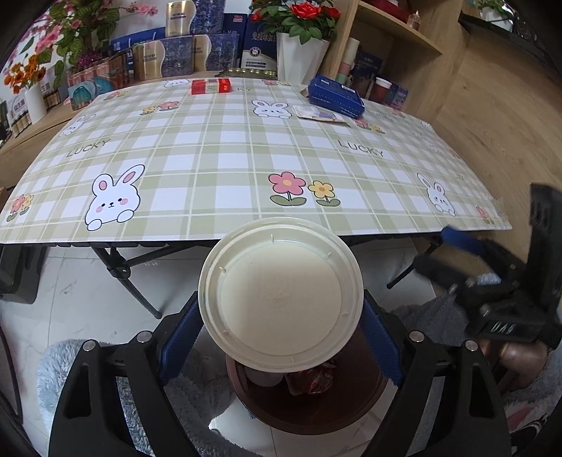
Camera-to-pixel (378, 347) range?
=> 7.7 centimeters
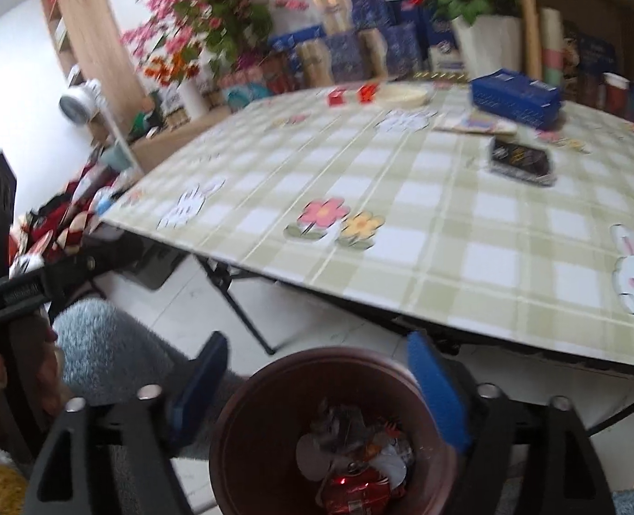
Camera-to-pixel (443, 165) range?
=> 24.3 centimeters
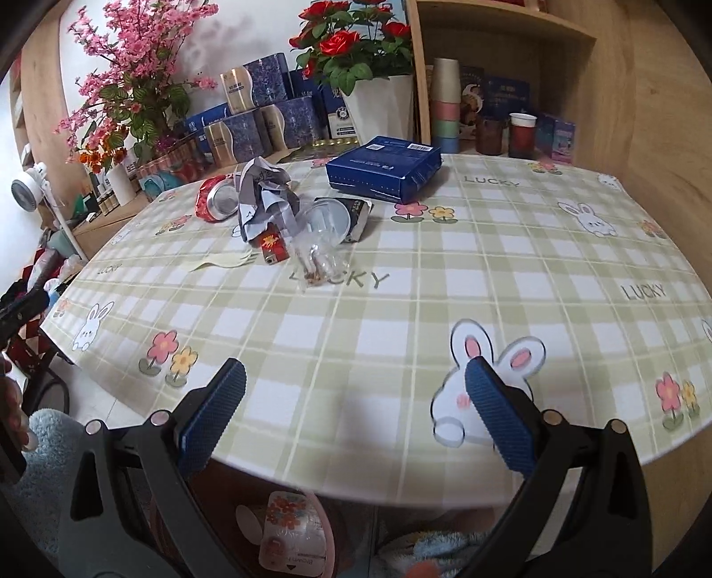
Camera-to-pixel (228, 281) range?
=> 26.8 centimeters
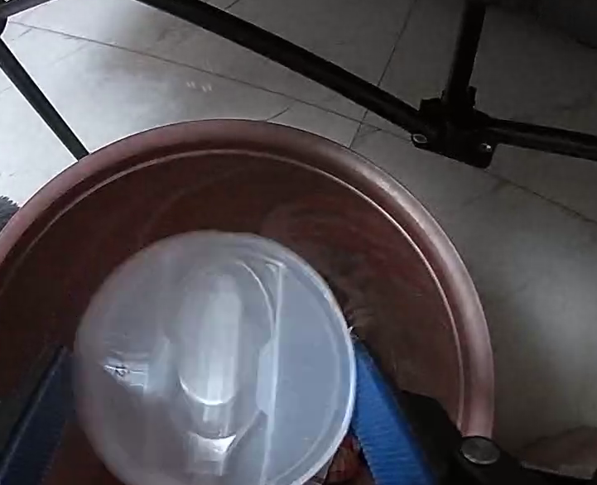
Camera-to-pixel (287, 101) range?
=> 65.1 centimeters
